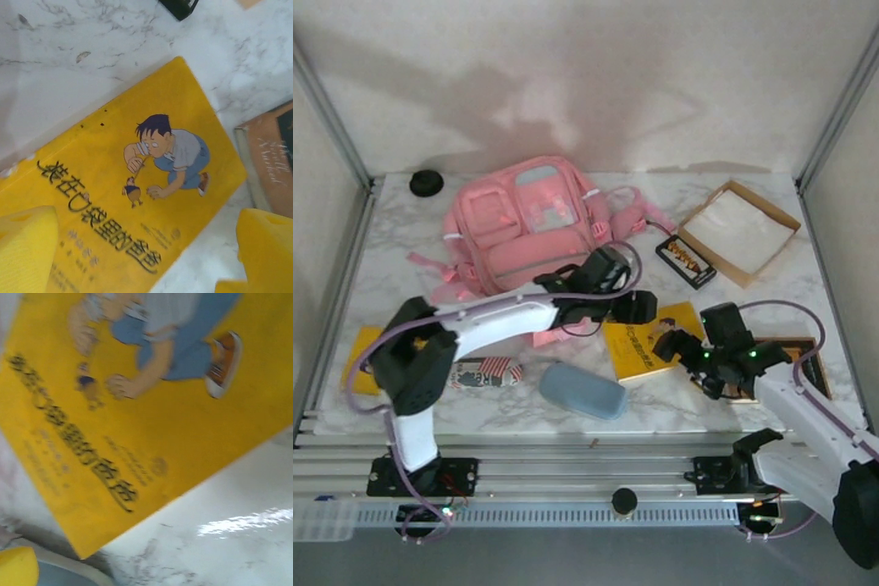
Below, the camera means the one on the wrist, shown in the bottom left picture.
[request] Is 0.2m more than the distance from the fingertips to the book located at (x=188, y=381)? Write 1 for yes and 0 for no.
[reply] 1
